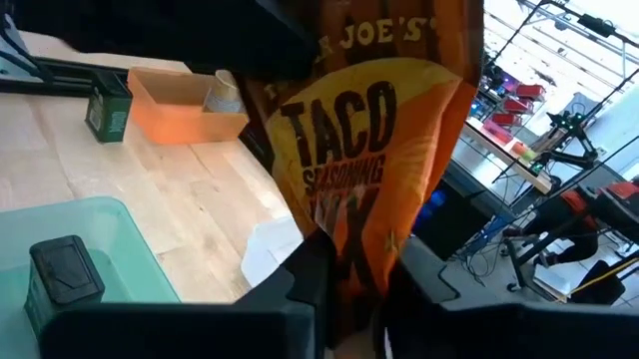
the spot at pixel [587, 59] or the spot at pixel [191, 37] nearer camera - the spot at pixel [191, 37]
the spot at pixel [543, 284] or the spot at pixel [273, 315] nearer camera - the spot at pixel [273, 315]
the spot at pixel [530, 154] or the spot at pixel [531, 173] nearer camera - the spot at pixel [531, 173]
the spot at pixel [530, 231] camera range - 299 cm
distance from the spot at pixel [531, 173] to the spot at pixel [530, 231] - 95 cm
